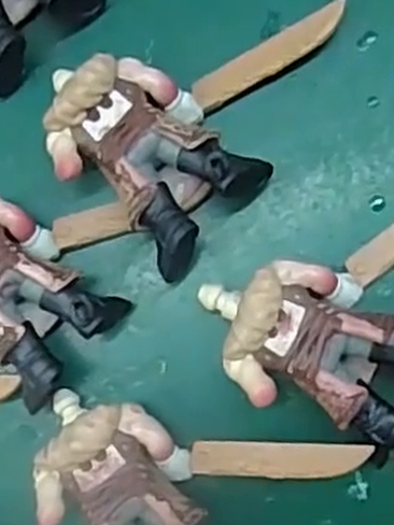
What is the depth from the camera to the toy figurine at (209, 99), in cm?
21.0
